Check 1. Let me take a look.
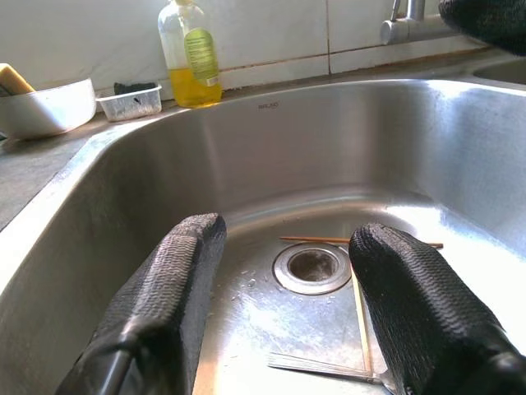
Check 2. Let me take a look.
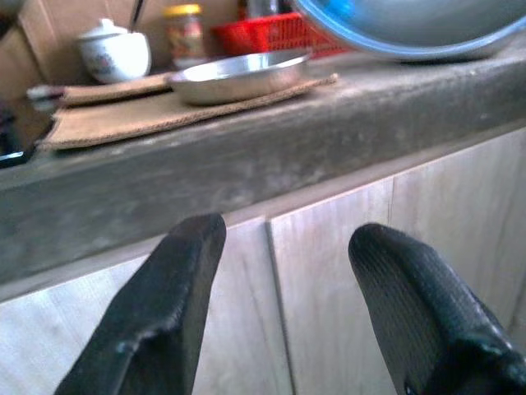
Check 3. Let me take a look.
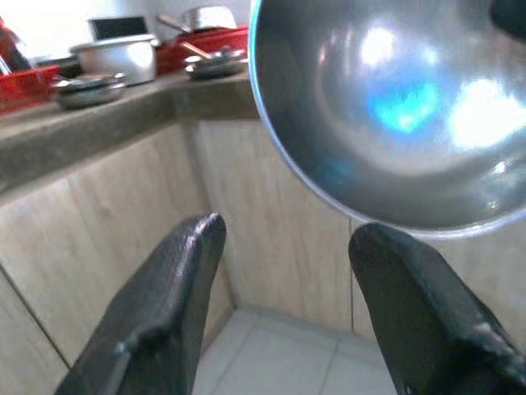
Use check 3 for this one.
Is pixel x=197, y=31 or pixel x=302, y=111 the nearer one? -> Pixel x=302, y=111.
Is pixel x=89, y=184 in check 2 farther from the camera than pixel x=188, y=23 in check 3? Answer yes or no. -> No.
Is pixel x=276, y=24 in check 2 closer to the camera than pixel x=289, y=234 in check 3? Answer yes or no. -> Yes.
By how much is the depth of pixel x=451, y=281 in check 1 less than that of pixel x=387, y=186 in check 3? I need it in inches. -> 3.7 inches.
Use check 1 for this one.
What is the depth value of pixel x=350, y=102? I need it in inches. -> 18.9 inches.
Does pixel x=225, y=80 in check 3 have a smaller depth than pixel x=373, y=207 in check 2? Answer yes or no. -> No.
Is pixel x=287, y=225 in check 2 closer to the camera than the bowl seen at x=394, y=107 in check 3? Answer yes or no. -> No.
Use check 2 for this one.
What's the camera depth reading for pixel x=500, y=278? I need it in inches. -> 21.3 inches.
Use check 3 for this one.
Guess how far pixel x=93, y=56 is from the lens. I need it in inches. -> 37.1 inches.
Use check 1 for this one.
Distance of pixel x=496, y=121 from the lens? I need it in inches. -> 14.2 inches.
